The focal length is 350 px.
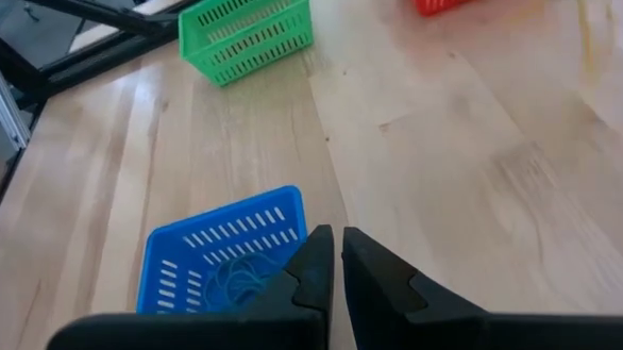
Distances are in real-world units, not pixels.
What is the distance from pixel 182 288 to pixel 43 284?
18.7 cm

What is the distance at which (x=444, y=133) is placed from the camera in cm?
27.3

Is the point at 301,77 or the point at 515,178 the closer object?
the point at 515,178

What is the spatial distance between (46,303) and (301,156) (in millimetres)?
269

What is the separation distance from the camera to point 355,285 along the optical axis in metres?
0.09

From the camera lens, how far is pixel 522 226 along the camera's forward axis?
0.22 meters

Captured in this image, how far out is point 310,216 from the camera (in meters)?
0.27

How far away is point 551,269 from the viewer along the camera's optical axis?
199 mm

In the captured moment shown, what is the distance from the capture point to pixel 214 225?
0.766 ft

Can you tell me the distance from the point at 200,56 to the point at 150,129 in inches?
4.40

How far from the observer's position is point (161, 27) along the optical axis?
50.1 cm

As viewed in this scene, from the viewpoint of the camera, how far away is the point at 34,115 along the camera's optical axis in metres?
0.52

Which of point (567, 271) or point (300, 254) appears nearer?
point (300, 254)

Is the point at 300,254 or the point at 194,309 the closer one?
the point at 300,254

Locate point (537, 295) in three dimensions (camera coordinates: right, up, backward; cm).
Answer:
(12.8, -6.8, -19.4)

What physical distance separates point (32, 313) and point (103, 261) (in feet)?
0.25

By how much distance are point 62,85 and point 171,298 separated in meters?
0.49

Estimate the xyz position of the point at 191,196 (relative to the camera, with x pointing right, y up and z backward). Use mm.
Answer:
(-113, -20, -325)

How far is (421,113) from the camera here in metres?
0.29

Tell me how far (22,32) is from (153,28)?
3937mm

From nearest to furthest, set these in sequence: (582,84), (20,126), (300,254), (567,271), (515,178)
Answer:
(300,254)
(567,271)
(515,178)
(582,84)
(20,126)

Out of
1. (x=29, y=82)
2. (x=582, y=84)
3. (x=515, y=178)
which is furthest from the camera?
(x=29, y=82)

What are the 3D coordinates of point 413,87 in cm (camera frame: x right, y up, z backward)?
(9.1, 7.8, -31.1)
